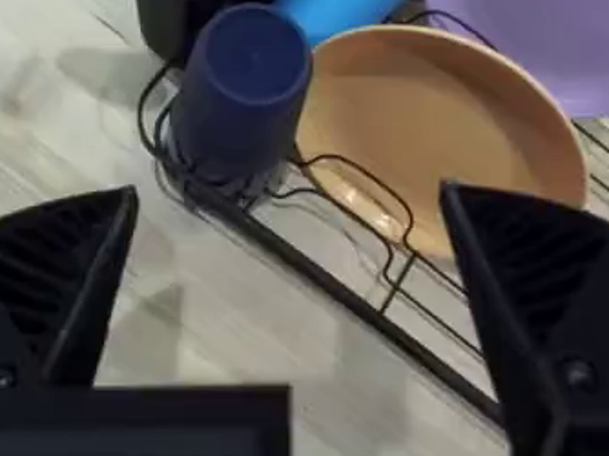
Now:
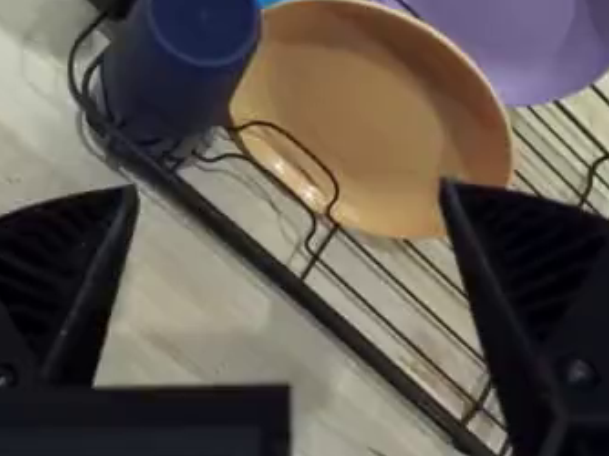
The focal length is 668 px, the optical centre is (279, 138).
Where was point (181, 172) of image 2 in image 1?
[255, 210]
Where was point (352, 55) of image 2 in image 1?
[411, 81]
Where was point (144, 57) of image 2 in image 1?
[204, 101]
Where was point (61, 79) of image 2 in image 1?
[135, 129]
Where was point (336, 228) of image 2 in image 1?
[415, 256]
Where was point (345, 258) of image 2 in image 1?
[428, 287]
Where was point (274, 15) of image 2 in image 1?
[328, 50]
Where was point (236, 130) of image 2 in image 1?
[306, 165]
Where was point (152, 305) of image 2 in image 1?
[236, 342]
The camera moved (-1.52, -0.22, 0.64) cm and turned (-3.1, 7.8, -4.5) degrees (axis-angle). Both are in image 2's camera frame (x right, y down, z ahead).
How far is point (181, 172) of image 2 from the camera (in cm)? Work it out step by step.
Same point in image 1: (255, 210)
Lens distortion: small
Corrected for the turn = (255, 210) rotated by (3.1, -7.8, 4.5) degrees = (159, 169)
Parallax in x = 159 - 181 = -22 px
Pixels from centre = 159 - 279 = -120 px
Depth = (focal length * move right - pixels from centre * move ahead) / parallax = (668 * (-1.52) - (-120) * 0.64) / (-22) = (-1015.36 - (-76.8)) / (-22) = -938.56 / (-22) = 42.7 cm
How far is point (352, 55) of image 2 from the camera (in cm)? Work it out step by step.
Same point in image 1: (411, 81)
Lens distortion: small
Corrected for the turn = (411, 81) rotated by (3.1, -7.8, 4.5) degrees = (324, 53)
Parallax in x = 324 - 352 = -28 px
Pixels from centre = 324 - 279 = 45 px
Depth = (focal length * move right - pixels from centre * move ahead) / parallax = (668 * (-1.52) - 45 * 0.64) / (-28) = (-1015.36 - 28.8) / (-28) = -1044.16 / (-28) = 37.3 cm
